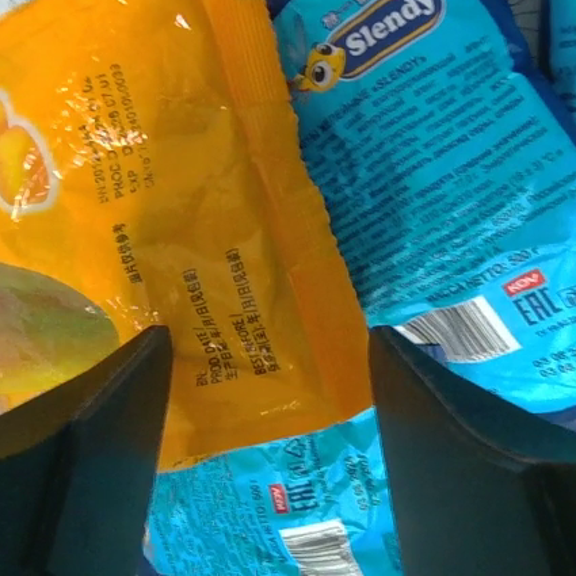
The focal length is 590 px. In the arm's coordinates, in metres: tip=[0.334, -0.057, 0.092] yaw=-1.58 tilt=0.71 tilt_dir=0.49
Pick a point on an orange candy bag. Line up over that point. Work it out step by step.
Orange candy bag: at (113, 197)
Going straight down, the gripper lands at: (273, 330)
Gap right in the picture: about -0.034 m
Gap up in the picture: about 0.034 m
Picture right, in the arm's axes = (cos(yaw), sin(yaw)) = (cos(-1.58), sin(-1.58)) = (-0.009, -1.000)
Picture up, in the arm's axes = (-sin(yaw), cos(yaw)) = (1.000, -0.009)
Move = gap right * picture right + gap up * picture up = -0.034 * (-0.009, -1.000) + 0.034 * (1.000, -0.009) = (0.034, 0.034) m
New position = tip + move = (0.334, -0.057) + (0.034, 0.034) = (0.368, -0.023) m
Length of the move = sqrt(0.034^2 + 0.034^2) = 0.048 m
Lined up already (within 0.02 m)? 0.048 >= 0.02, so no
